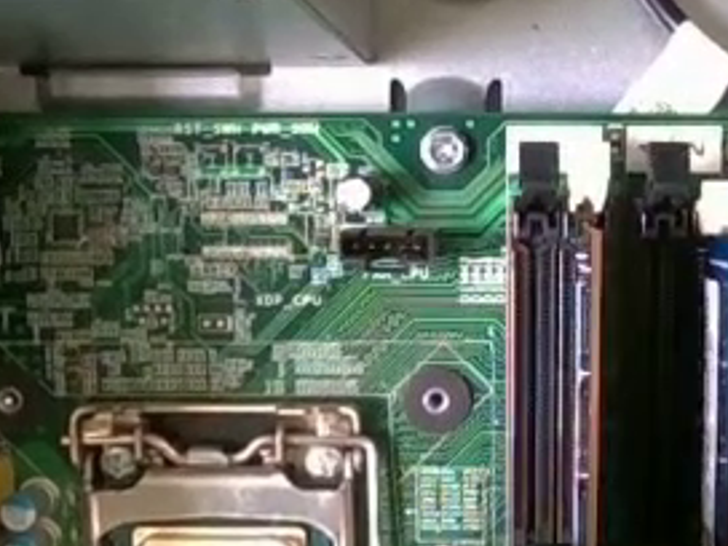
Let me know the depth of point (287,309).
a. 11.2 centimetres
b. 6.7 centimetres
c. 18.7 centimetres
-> c.
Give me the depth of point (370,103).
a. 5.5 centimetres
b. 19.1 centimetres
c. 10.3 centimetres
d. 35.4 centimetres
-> b.
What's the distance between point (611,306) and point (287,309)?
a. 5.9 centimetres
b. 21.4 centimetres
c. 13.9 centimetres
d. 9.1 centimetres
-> a.
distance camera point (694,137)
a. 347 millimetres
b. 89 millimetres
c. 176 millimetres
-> c.
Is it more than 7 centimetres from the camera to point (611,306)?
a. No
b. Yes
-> b.
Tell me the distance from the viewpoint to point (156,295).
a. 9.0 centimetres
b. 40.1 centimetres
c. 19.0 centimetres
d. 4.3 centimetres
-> c.
